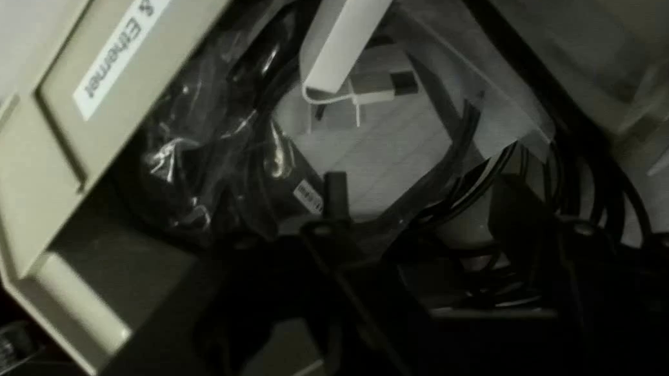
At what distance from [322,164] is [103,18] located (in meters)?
0.123

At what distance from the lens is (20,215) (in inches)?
6.31

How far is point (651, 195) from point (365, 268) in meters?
0.199

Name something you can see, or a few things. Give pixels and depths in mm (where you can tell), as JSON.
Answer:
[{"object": "beige bin", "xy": [135, 47], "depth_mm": 134}, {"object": "slim white adapter", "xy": [355, 21]}]

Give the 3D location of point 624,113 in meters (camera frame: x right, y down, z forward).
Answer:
(0.124, -0.032, 0.199)

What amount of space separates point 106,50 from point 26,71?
0.259 feet

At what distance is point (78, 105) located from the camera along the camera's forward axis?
0.146 meters

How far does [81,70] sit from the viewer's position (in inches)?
5.73

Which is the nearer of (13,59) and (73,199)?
(73,199)

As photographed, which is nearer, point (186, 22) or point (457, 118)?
point (186, 22)

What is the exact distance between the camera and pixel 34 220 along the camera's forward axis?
0.515 feet

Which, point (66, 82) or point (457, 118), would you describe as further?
point (457, 118)

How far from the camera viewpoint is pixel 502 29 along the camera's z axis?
0.642ft

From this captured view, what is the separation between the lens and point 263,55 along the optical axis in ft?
0.654

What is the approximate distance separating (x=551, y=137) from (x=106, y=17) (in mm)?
206

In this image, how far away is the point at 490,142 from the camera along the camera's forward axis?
25.1 centimetres

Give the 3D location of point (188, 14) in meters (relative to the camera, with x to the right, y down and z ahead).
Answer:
(-0.039, -0.046, 0.124)

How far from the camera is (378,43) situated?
0.217m
